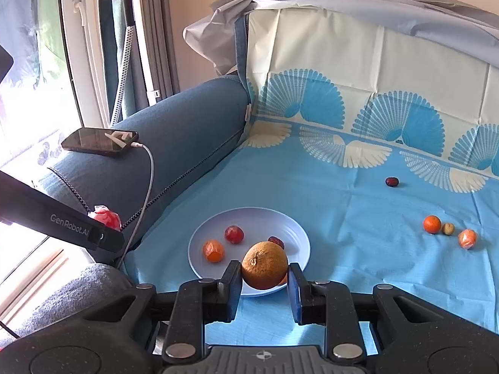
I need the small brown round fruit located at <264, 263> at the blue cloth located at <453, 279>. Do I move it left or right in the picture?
right

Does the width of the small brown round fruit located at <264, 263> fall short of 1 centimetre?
no

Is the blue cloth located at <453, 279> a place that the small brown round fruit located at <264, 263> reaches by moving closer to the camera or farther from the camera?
farther

